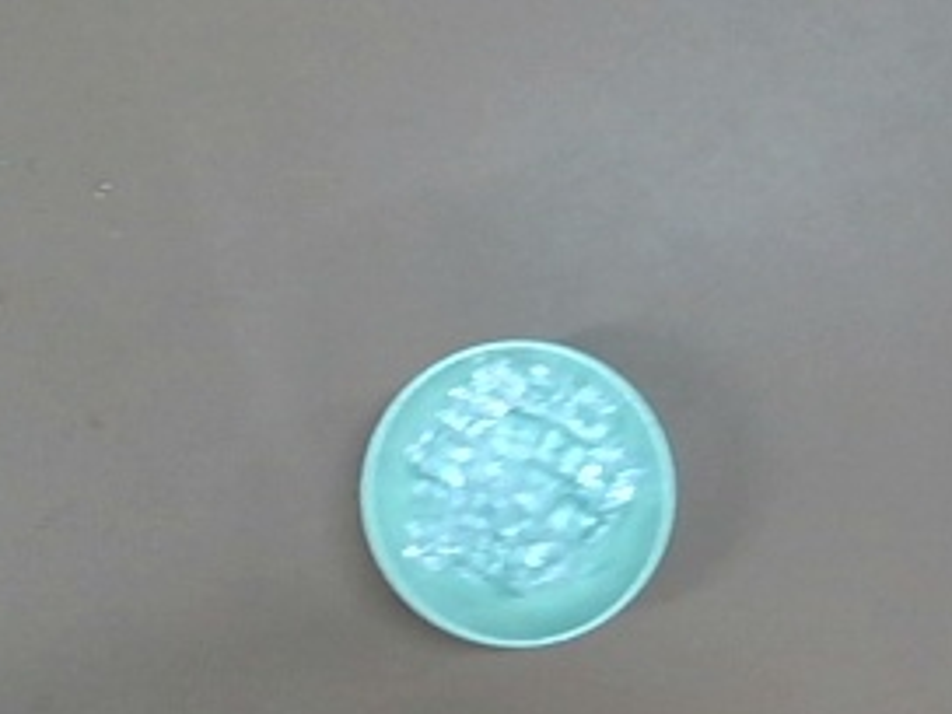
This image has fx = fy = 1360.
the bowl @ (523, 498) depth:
61.3 cm
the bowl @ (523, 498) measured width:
13.8 cm
